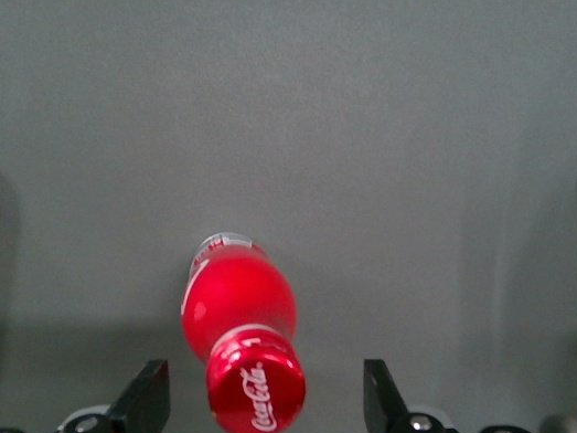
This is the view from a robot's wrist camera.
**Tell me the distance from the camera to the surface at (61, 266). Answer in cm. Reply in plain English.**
26.8 centimeters, roughly.

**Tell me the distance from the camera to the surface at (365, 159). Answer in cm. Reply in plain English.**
30.5 centimeters, roughly.

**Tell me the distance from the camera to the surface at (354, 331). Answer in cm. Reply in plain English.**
31.1 centimeters, roughly.

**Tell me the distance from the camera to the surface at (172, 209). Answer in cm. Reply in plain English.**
28.0 centimeters, roughly.

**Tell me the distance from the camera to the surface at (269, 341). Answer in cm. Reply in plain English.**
11.6 centimeters, roughly.

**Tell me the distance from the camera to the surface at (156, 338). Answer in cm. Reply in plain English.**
28.2 centimeters, roughly.

